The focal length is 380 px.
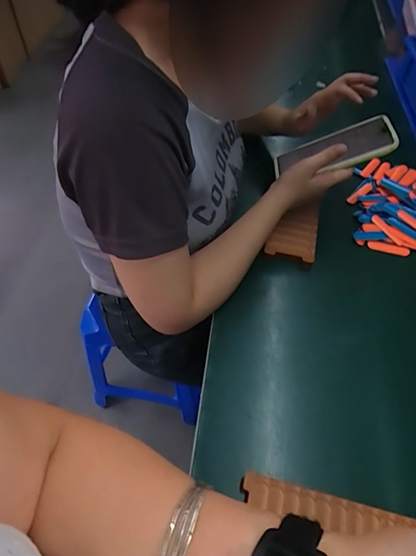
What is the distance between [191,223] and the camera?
506 mm

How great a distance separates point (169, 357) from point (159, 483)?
1.550 ft

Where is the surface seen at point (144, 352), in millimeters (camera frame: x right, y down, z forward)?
(-119, 138, 709)

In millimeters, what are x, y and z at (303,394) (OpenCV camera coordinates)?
(142, 174, 566)

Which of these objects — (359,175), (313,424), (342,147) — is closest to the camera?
(342,147)

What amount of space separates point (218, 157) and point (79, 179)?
0.21 metres

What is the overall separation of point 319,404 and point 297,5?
2.472 feet

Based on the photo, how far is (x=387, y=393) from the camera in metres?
0.53

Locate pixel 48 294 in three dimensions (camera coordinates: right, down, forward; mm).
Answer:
(-686, 72, 1630)

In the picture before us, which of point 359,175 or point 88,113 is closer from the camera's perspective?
point 88,113

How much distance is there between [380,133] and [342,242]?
0.17 m

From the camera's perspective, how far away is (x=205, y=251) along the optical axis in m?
0.52

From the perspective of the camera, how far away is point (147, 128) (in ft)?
1.21

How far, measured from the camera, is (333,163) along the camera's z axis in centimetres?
52.2

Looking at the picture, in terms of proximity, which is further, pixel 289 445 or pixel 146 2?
pixel 289 445

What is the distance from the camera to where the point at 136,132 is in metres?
0.37

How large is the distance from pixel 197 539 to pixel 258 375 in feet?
1.30

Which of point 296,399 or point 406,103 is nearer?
point 296,399

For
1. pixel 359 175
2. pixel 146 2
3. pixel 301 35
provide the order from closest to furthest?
pixel 146 2 < pixel 359 175 < pixel 301 35

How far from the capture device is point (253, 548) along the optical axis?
19.8 cm

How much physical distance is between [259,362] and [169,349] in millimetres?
177

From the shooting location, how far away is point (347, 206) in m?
0.65

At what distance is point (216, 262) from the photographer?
495mm
